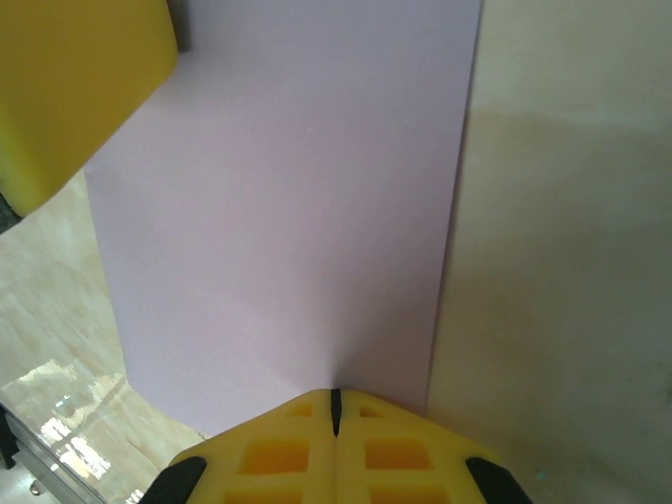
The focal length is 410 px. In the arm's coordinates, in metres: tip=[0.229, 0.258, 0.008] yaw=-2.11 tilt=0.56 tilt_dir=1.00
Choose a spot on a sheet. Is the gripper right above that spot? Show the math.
Sheet: pixel (295, 210)
Where the gripper would land: (342, 408)
Gap right in the image ≈ -0.010 m
Gap up in the image ≈ 0.045 m
Image right, in the arm's axes = (cos(yaw), sin(yaw)) = (cos(-2.11), sin(-2.11)) = (-0.513, -0.858)
Image up, in the arm's axes = (-sin(yaw), cos(yaw)) = (0.858, -0.513)
Move = gap right · image right + gap up · image up = -0.010 · (-0.513, -0.858) + 0.045 · (0.858, -0.513) = (0.044, -0.015) m
Target = tip + move = (0.229, 0.258) + (0.044, -0.015) = (0.273, 0.243) m
Length of the move = √(0.044² + (-0.015)²) = 0.046 m
Lined up (within 0.02 m)? 0.046 ≥ 0.02, so no
